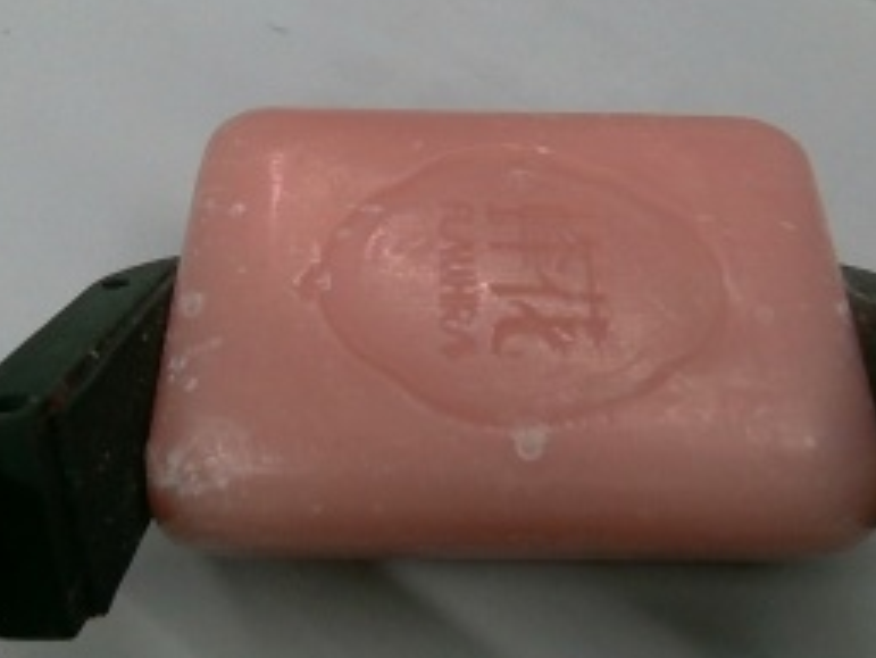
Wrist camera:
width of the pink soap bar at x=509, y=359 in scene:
48 mm.
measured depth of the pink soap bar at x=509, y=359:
73 mm.
